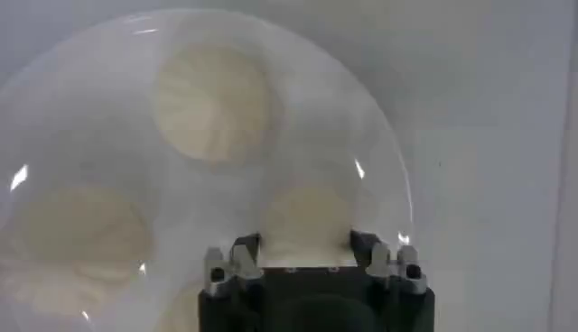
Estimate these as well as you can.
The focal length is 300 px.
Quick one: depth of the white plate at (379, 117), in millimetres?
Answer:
222 millimetres
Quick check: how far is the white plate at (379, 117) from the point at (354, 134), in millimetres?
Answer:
23 millimetres
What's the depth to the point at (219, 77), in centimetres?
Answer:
21.0 centimetres
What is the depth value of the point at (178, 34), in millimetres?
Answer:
195 millimetres
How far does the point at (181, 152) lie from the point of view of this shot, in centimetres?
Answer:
21.2 centimetres
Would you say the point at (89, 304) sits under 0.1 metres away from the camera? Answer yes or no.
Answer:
no
